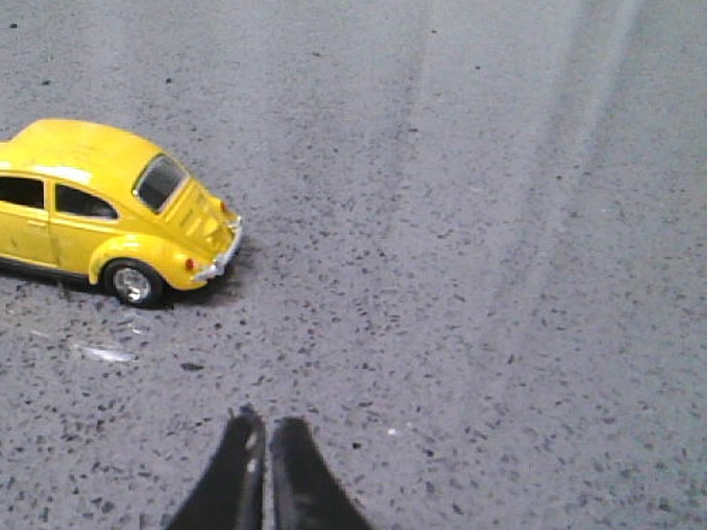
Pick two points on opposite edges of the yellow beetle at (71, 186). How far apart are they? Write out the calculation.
True size ≈ 4.9 cm
Opposite edges: (54, 271), (85, 122)
Size in pixels = √((85 - 54)² + (271 - 122)²) = 152 px
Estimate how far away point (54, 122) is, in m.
0.22
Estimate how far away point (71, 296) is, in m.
0.21
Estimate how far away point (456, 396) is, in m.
0.19
